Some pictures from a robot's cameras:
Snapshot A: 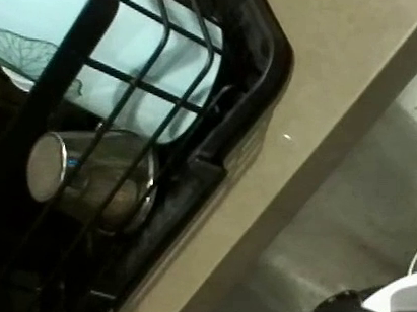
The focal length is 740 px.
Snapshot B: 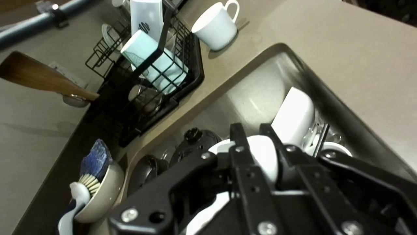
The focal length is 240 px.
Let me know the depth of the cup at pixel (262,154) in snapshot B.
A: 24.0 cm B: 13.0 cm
B

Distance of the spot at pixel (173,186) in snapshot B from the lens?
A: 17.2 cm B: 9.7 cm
B

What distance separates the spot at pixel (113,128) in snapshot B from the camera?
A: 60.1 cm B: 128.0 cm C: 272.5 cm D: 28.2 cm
A

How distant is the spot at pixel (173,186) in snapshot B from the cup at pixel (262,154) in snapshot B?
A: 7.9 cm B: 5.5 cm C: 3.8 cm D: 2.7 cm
B

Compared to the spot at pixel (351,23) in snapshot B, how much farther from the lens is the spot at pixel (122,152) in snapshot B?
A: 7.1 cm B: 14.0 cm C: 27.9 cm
C

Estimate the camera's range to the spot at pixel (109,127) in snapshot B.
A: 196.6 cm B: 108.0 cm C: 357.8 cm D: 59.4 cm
D

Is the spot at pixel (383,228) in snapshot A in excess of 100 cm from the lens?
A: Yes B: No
B

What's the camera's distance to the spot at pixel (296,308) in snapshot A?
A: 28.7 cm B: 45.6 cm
B

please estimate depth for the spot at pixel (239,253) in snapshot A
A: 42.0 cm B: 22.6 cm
A

